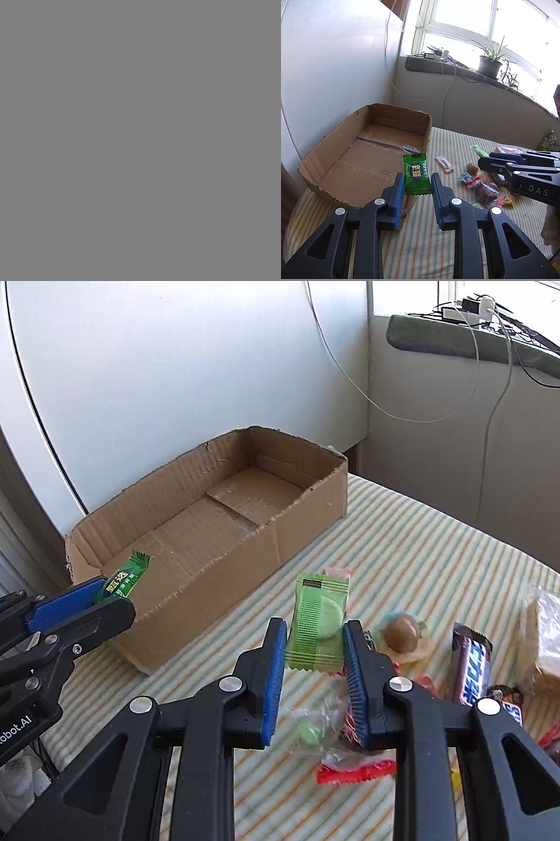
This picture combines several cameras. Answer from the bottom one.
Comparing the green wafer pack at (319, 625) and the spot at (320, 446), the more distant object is the spot at (320, 446).
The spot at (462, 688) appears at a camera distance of 5.8 in.
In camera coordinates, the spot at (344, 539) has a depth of 10.9 in.
